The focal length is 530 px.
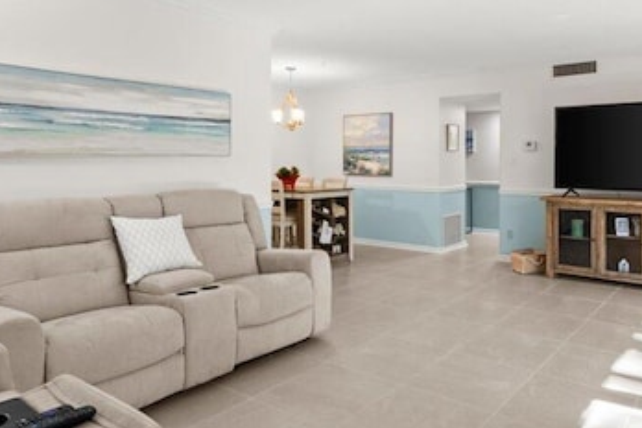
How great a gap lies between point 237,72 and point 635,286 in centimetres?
410

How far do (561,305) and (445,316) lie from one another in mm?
1045

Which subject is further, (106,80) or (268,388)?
(106,80)

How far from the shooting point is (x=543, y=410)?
2490 millimetres

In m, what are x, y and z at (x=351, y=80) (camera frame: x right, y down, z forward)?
(0.46, -1.82, 7.12)

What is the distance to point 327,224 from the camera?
251 inches

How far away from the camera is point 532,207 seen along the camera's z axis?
5.81 metres

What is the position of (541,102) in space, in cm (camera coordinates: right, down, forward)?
(253, -128, 561)

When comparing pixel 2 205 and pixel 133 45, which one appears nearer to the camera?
pixel 2 205

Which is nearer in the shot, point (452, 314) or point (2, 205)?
point (2, 205)

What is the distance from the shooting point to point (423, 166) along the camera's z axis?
6.86 meters

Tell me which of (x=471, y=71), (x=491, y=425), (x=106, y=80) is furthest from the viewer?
(x=471, y=71)

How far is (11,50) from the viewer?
11.0 feet

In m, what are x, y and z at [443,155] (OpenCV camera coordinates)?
(1.65, -0.77, 6.74)

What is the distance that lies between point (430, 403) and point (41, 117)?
277 cm

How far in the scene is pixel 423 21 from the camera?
4120 mm

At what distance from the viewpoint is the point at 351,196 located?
6.51 meters

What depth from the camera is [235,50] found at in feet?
14.3

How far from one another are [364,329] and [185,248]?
1362mm

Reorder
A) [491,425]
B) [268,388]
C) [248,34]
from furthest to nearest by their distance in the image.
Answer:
1. [248,34]
2. [268,388]
3. [491,425]

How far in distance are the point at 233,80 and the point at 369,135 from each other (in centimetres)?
334

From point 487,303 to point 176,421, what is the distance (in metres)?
2.66

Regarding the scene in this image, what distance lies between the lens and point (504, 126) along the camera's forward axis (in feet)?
19.7
